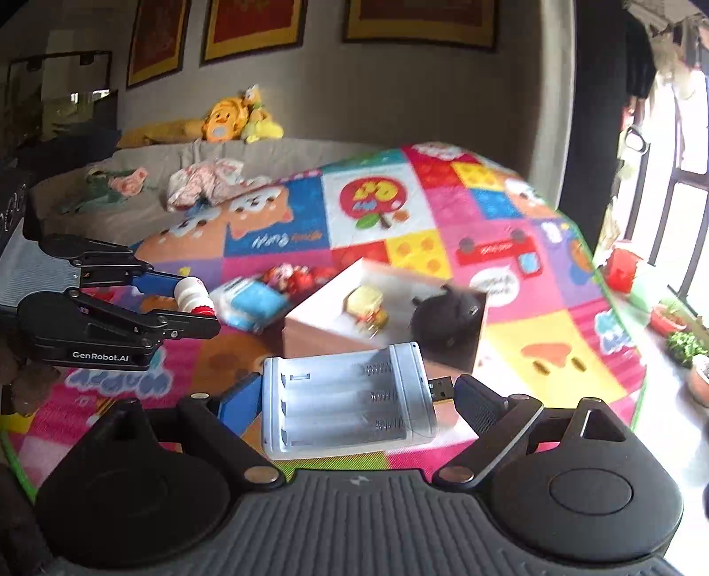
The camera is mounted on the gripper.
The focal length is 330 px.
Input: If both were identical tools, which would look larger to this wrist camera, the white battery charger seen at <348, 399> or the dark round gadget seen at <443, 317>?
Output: The white battery charger
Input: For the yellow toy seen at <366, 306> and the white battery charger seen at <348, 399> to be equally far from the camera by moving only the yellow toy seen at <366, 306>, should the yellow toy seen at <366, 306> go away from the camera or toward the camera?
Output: Toward the camera
